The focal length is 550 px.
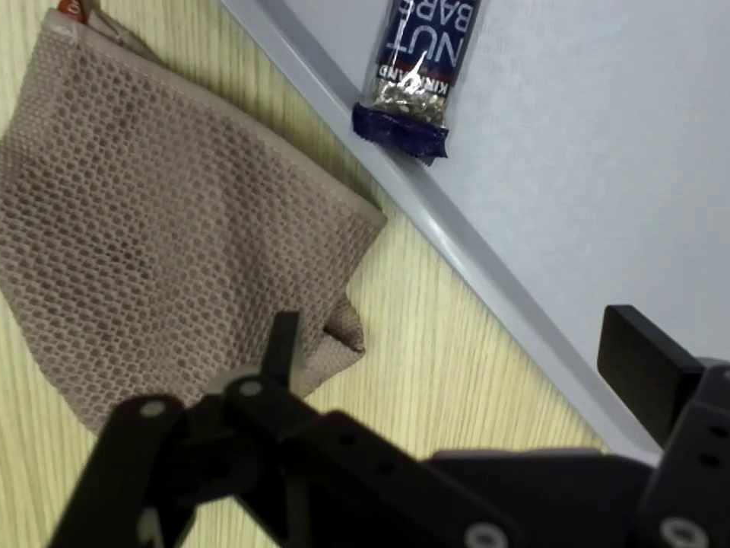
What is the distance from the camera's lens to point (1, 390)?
0.293 meters

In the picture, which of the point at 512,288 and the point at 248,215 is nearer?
the point at 248,215

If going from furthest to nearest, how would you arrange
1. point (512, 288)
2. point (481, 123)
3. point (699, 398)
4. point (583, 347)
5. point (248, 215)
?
point (583, 347) → point (512, 288) → point (481, 123) → point (248, 215) → point (699, 398)

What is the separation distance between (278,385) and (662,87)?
0.240m

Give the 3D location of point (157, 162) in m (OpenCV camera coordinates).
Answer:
(-0.090, -0.048, 0.238)

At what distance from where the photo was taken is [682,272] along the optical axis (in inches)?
11.50

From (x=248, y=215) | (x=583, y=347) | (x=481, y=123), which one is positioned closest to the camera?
(x=248, y=215)

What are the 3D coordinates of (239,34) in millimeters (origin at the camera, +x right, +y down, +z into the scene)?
(-56, -106, 242)

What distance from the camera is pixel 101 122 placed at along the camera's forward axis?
23.9cm

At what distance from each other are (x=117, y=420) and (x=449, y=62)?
0.193 m

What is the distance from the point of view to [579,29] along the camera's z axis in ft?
0.816

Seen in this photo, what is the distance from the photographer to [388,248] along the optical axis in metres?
0.280

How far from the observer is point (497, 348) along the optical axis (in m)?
0.303

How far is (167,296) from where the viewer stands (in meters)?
0.235

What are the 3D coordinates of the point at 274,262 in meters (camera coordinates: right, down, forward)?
(-0.039, -0.005, 0.240)

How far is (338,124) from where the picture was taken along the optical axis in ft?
0.791

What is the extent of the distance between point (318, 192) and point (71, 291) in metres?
0.115

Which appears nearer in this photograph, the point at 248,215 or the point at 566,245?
the point at 248,215

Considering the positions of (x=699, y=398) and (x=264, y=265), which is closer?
(x=699, y=398)

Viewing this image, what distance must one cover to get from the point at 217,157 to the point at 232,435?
0.152 metres

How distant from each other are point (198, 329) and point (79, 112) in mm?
109

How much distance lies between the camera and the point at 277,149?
0.237 meters
